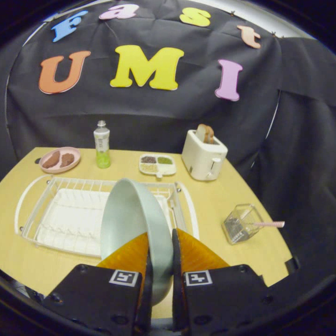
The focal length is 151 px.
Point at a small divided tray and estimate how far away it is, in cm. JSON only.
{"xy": [157, 164], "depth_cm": 67.6}
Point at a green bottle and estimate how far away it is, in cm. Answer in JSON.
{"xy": [102, 145], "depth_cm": 55.9}
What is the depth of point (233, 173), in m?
0.733
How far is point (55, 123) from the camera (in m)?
0.634
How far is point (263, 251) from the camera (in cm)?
32.8
